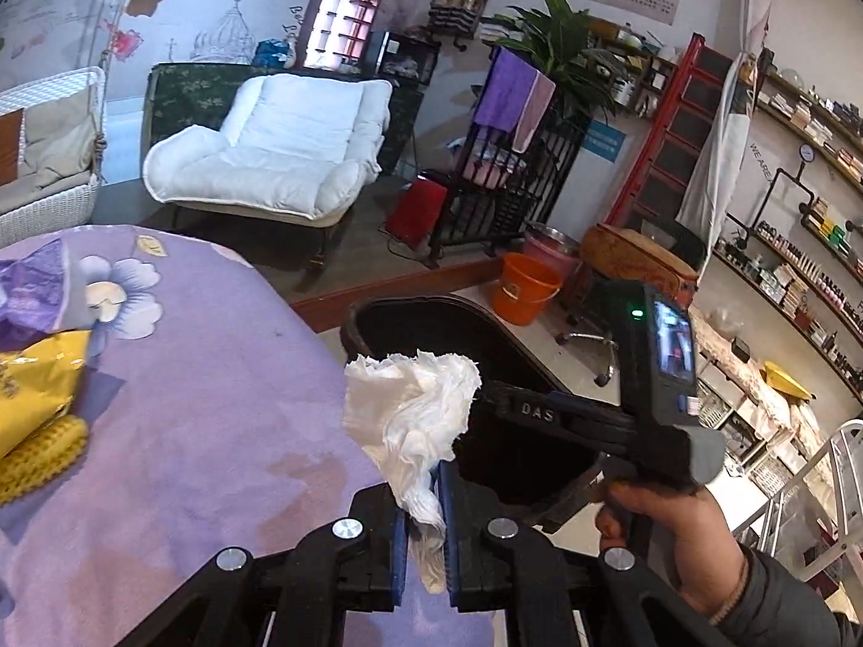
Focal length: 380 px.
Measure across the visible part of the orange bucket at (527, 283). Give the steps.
Actual size ≈ 23.3 cm
Edge pixels: (500, 280), (546, 303)
Apparent size = √((546 - 500)² + (303 - 280)²) = 51 px
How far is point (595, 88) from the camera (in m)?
1.403
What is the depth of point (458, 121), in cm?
225.9
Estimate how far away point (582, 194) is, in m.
1.934
